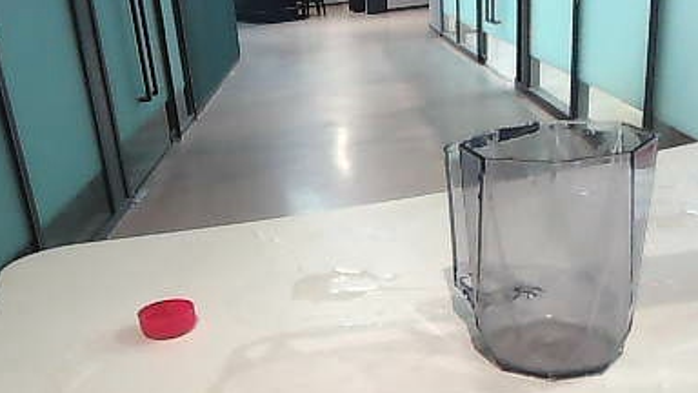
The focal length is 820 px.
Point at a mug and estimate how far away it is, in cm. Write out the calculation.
Location: (551, 251)
Endpoints: (551, 124), (551, 377)
Apparent span = 377 − 124 = 253 px
True span ≈ 11.6 cm
Depth = focal length × true span / apparent span = 820 × 11.6 / 253 = 37.6 cm
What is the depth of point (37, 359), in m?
0.46
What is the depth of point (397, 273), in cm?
52.5
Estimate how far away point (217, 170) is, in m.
3.96
